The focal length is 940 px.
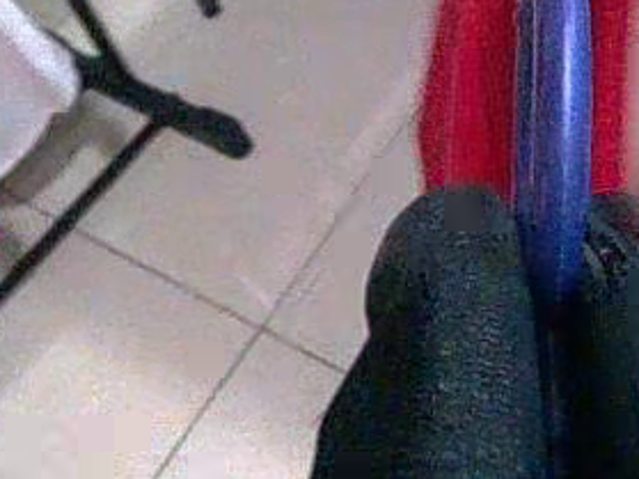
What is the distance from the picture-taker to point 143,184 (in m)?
1.106

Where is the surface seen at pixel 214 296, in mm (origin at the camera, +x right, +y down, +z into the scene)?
(-108, 59, 1012)

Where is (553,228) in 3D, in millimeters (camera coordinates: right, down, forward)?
(19, -1, 76)

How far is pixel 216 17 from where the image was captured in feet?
4.006

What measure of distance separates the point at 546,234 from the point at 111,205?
105.4 centimetres

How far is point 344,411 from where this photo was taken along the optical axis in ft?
0.230

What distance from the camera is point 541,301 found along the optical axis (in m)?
0.078

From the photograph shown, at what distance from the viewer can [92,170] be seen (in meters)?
1.126

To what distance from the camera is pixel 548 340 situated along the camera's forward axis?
7.8cm

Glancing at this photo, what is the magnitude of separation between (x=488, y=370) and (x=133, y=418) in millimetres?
932

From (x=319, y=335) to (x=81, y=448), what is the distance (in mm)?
248

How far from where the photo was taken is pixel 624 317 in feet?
0.222

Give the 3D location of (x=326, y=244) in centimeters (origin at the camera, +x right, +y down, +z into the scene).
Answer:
(0.9, 0.5, 101.7)

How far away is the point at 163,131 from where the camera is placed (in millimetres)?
1140

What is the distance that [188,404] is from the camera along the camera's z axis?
37.70 inches
